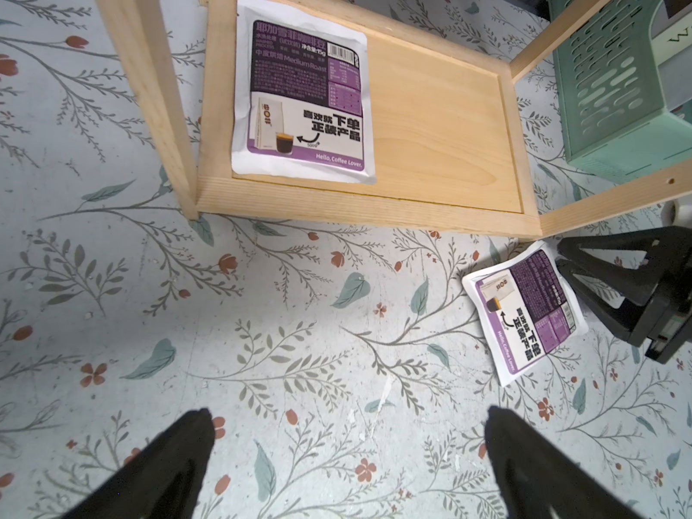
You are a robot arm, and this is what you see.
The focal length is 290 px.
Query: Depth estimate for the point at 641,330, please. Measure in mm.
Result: about 249 mm
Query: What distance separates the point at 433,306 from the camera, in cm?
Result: about 24.2 cm
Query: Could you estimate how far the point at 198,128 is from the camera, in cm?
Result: about 20.3 cm
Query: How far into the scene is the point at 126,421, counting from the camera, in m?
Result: about 0.157 m
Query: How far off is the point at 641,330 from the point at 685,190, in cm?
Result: about 12.3 cm
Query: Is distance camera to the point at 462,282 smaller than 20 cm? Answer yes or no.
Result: no
